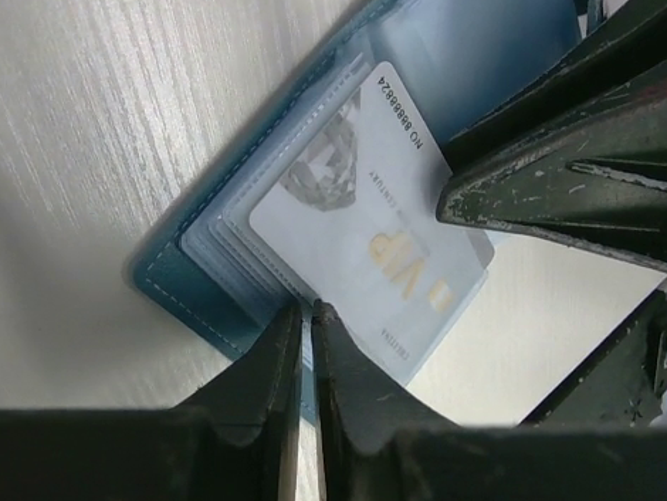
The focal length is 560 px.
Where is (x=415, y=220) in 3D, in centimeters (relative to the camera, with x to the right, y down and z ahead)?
(2.3, -0.9, 16.2)

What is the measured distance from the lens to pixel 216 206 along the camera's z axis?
0.126 metres

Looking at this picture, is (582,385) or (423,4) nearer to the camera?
(423,4)

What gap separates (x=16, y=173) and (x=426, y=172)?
10.5 centimetres

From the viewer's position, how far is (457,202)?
154 mm

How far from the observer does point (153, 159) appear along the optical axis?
0.118m

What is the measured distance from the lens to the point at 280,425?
0.258 ft

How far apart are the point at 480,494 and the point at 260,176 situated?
0.340ft

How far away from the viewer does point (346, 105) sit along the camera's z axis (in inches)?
5.35

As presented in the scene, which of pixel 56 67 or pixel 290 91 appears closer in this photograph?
pixel 56 67

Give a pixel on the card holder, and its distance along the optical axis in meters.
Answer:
(195, 267), 0.130 meters

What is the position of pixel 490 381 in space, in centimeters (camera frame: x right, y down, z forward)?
(6.9, 5.8, 25.1)

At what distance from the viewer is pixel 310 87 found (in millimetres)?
137

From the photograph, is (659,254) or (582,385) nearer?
(659,254)

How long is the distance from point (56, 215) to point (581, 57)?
13.9 cm

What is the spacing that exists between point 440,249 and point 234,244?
0.232 feet

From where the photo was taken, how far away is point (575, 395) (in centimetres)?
31.9

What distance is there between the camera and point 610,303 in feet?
1.050
